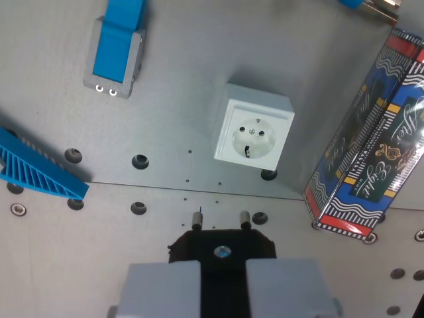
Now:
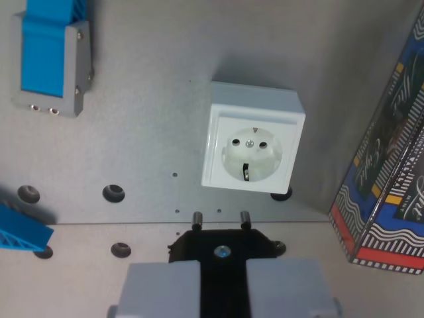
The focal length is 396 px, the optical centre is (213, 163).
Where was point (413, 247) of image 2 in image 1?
[361, 218]
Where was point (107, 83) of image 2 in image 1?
[149, 76]
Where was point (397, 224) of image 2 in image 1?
[351, 199]
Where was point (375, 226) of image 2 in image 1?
[336, 200]
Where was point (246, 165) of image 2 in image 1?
[247, 147]
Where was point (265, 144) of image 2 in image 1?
[263, 132]
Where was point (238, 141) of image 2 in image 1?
[243, 128]
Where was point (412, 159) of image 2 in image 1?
[365, 152]
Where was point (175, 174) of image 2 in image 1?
[190, 151]
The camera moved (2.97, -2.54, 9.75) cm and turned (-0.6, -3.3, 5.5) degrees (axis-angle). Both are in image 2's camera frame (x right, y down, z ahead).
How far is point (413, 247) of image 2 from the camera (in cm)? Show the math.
Match in image 1: (361, 218)
Lens distortion: small
Corrected for the turn = (361, 218) rotated by (0.6, 3.3, -5.5) degrees = (392, 199)
Parallax in y = 199 − 247 = -48 px
Pixels from centre = 199 − 163 = 36 px
Depth = (focal length × move down − pixels from centre × move ahead) ÷ parallax = (396 × (-2.54) − 36 × 9.75) ÷ (-48) = (-1005.84 − 351) ÷ (-48) = -1356.84 ÷ (-48) = 28.3 cm
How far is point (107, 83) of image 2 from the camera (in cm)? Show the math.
Match in image 1: (149, 76)
Lens distortion: small
Corrected for the turn = (149, 76) rotated by (0.6, 3.3, -5.5) degrees = (164, 78)
Parallax in x = 164 − 107 = 57 px
Pixels from centre = 164 − 213 = -49 px
Depth = (focal length × move right − pixels from centre × move ahead) ÷ parallax = (396 × 2.97 − (-49) × 9.75) ÷ 57 = (1176.12 − (-477.75)) ÷ 57 = 1653.87 ÷ 57 = 29.0 cm
